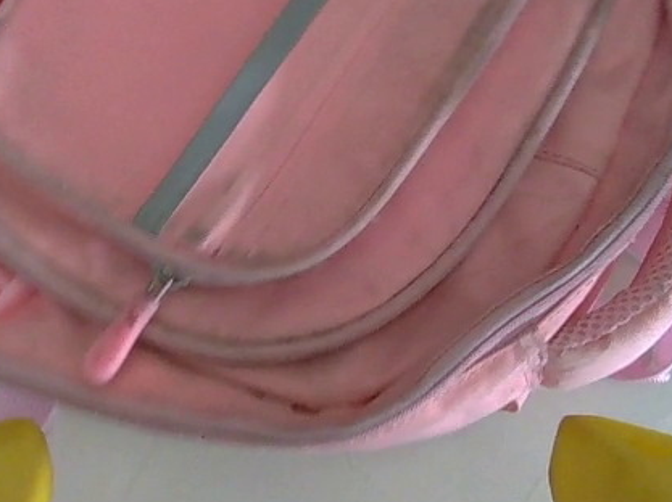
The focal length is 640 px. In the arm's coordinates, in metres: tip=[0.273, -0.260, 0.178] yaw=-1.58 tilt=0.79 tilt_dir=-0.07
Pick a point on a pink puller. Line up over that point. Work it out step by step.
Pink puller: at (120, 343)
Where the gripper would land: (281, 447)
Gap right in the picture ≈ -0.050 m
Gap up in the picture ≈ 0.032 m
Picture right, in the arm's axes = (cos(yaw), sin(yaw)) = (cos(-1.58), sin(-1.58)) = (-0.009, -1.000)
Picture up, in the arm's axes = (-sin(yaw), cos(yaw)) = (1.000, -0.009)
Move = gap right * picture right + gap up * picture up = -0.050 * (-0.009, -1.000) + 0.032 * (1.000, -0.009) = (0.032, 0.050) m
Target = tip + move = (0.273, -0.260) + (0.032, 0.050) = (0.305, -0.210) m
Length of the move = sqrt(0.032^2 + 0.050^2) = 0.059 m
Lined up already (within 0.02 m)? 0.059 >= 0.02, so no
